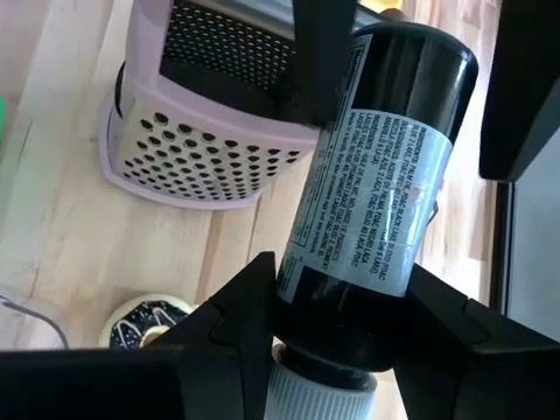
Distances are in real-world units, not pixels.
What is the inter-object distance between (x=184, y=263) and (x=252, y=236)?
73 millimetres

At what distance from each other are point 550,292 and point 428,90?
2.326 meters

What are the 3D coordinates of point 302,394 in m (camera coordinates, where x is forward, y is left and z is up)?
(0.082, -0.005, -0.040)

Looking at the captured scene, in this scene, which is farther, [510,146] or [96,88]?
[96,88]

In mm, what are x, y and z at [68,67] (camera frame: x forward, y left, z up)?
(344, 188, 127)

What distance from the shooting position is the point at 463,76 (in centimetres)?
8.4

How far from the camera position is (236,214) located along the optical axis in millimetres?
392

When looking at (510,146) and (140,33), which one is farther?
(140,33)

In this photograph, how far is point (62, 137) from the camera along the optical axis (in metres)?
0.337

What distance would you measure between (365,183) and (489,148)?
1.75 inches

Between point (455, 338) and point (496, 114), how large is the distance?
68mm

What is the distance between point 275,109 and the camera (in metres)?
0.337

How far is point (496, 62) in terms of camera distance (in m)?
0.105

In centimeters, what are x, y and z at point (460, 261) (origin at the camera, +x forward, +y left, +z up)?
(50.4, -24.6, -7.1)

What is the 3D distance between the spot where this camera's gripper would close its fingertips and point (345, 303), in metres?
0.029

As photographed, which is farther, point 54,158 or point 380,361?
point 54,158

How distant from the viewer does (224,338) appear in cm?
6.2

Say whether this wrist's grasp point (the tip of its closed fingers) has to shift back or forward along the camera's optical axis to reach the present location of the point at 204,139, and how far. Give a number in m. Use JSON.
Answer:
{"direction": "forward", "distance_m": 0.101}

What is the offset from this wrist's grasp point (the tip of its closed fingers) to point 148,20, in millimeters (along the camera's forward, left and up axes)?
(40, 67, 91)

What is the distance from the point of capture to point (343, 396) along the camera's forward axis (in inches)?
3.19

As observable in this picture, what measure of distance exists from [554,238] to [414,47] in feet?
7.793

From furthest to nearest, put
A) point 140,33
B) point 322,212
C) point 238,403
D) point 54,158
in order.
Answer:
1. point 54,158
2. point 140,33
3. point 322,212
4. point 238,403

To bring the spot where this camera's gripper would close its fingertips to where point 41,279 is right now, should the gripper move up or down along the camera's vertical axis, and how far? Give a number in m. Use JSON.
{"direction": "down", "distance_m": 0.040}

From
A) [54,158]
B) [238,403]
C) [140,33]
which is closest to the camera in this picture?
[238,403]

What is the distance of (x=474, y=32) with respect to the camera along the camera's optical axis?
55.9 cm

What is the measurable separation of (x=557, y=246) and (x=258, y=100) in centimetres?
223.0

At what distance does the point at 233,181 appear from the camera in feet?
0.928
